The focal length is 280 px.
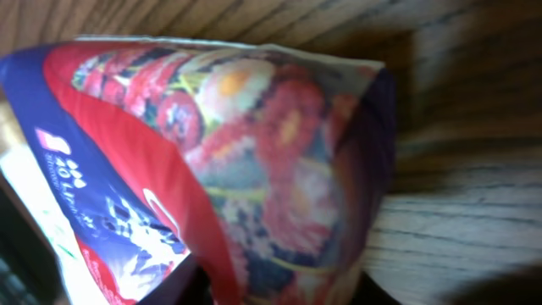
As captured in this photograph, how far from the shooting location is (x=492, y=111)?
0.230 ft

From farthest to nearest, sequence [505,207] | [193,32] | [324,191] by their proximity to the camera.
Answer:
[193,32] → [505,207] → [324,191]

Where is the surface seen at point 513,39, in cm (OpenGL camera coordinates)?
(5.6, 2.6, -6.3)

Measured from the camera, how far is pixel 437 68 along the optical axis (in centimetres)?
7.2

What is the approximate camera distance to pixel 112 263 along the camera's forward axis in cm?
10.9

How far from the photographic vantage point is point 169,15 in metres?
0.108

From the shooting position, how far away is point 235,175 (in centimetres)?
6.3

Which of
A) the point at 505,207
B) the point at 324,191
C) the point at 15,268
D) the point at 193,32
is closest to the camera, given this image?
the point at 324,191

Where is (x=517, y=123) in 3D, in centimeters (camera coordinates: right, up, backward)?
(6.3, 0.7, -6.9)

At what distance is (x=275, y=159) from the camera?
6.0cm

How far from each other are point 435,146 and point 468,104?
0.57 inches

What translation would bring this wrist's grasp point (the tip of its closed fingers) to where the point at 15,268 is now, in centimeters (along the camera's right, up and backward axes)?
(-36.8, -13.5, -30.2)

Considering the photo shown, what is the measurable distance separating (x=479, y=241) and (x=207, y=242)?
84mm

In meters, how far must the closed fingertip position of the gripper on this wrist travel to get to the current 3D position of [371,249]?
0.043

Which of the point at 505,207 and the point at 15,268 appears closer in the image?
the point at 505,207

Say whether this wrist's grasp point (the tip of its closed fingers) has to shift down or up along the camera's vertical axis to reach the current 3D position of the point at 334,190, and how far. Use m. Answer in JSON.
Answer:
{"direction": "up", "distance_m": 0.027}

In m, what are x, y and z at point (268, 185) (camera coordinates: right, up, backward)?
(0.000, -0.007, -0.061)

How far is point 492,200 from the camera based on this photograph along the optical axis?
0.079 meters

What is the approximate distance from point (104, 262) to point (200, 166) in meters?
0.079

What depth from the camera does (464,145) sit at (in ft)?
0.252

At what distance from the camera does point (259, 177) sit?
6.2 cm

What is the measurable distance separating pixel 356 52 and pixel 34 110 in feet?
0.329

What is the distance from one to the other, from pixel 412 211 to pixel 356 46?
0.189 feet

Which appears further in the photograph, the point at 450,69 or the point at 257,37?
the point at 257,37

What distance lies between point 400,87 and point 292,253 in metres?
0.055

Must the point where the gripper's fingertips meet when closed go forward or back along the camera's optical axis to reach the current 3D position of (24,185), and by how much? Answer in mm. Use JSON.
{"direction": "forward", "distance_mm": 54}
